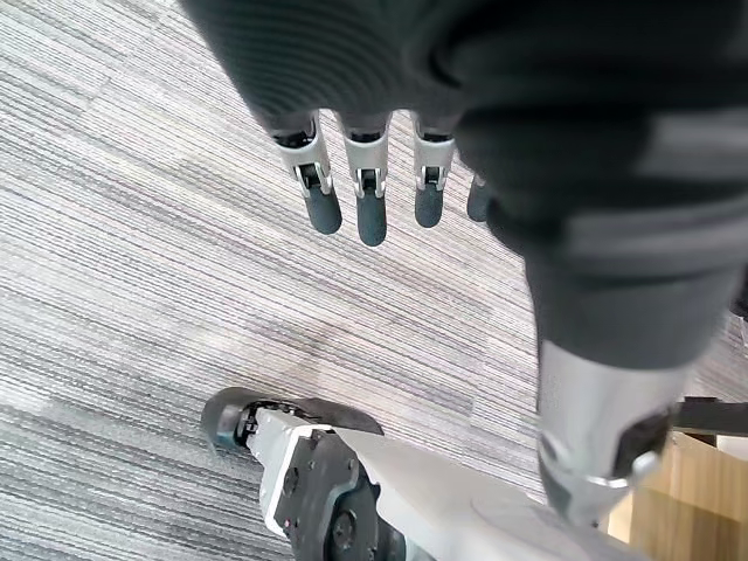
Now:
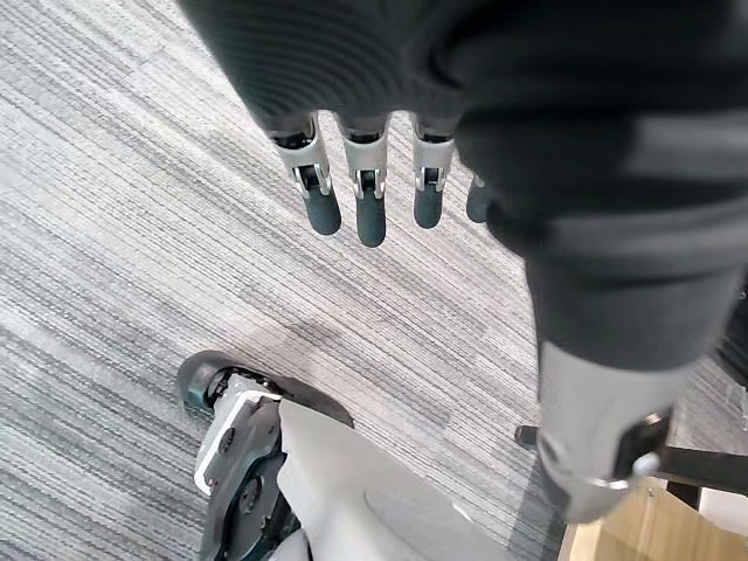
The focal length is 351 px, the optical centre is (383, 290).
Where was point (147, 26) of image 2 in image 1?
[88, 58]
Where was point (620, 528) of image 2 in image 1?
[651, 479]
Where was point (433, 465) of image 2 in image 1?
[465, 453]
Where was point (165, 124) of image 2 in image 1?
[130, 162]
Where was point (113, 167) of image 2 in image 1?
[87, 219]
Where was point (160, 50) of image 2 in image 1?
[107, 83]
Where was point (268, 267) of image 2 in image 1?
[268, 292]
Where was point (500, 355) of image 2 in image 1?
[510, 334]
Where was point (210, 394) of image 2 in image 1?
[240, 433]
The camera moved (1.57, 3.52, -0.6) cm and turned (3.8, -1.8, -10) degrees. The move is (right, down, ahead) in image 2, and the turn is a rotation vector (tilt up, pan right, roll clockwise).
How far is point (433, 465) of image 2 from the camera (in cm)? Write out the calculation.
Same point in image 1: (465, 453)
Lens distortion: small
Without the rotation = (465, 453) rotated by (-3.8, 1.8, 10) degrees = (447, 497)
Shift in y = 497 - 465 = 32 px
Pixels from centre = 497 - 290 = 207 px
Depth = (focal length · move down - pixels from centre · move ahead) / shift = (351 · 3.52 - 207 · (-0.6)) / 32 = (1235.52 - (-124.2)) / 32 = 1359.72 / 32 = 42.5 cm
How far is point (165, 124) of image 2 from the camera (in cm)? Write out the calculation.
Same point in image 1: (130, 162)
Lens distortion: small
Without the rotation = (130, 162) rotated by (-3.8, 1.8, 10) degrees = (175, 151)
Shift in y = 151 - 124 = 27 px
Pixels from centre = 151 - 290 = -139 px
Depth = (focal length · move down - pixels from centre · move ahead) / shift = (351 · 3.52 - (-139) · (-0.6)) / 27 = (1235.52 - 83.4) / 27 = 1152.12 / 27 = 42.7 cm
